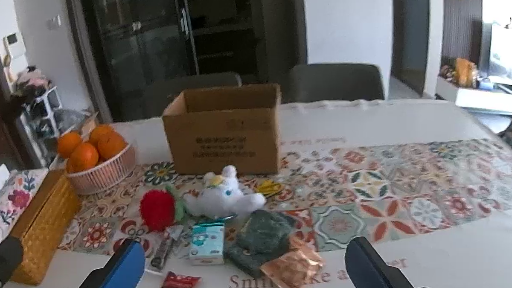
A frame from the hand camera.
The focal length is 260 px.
Carrying the wicker tissue box @ 36,214 to the green soft pouch means a horizontal move to the right in the frame.
Sliding the open cardboard box @ 225,133 over to the wicker tissue box @ 36,214 would move it in the image in this vertical direction: down.
The side of the image the white plush toy @ 223,195 must move toward to reach the wicker tissue box @ 36,214 is the left.
The depth of the open cardboard box @ 225,133 relative to the copper wrapper, from the camera's perspective: farther.
The wicker tissue box @ 36,214 sits, compared with the small tissue pack, to the left in the photo.
